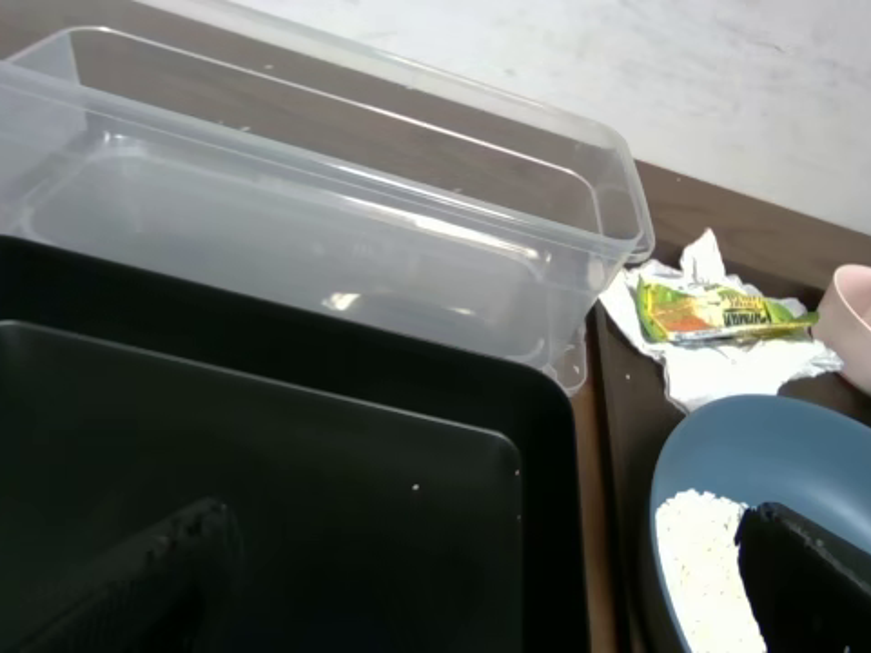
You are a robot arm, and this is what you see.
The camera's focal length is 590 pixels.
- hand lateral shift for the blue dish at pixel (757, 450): 0.138 m right
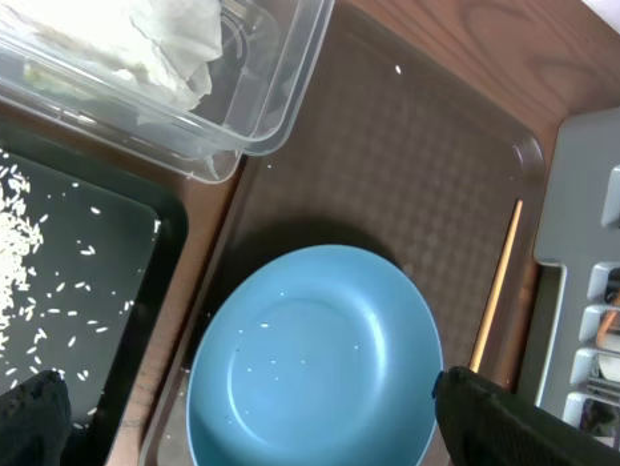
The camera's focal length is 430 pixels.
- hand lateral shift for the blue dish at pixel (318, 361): 0.054 m right
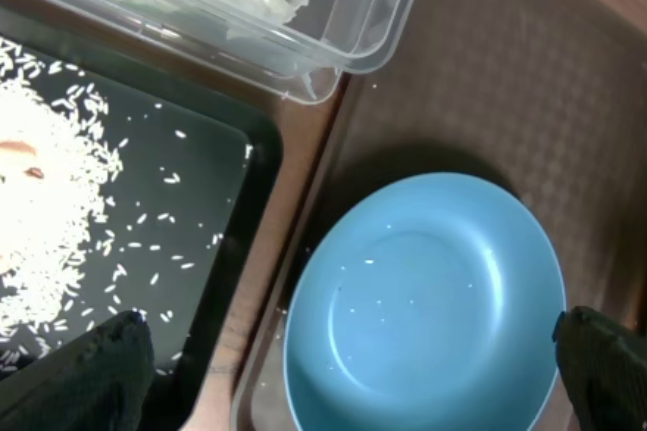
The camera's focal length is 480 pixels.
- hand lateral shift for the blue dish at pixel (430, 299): 0.056 m right
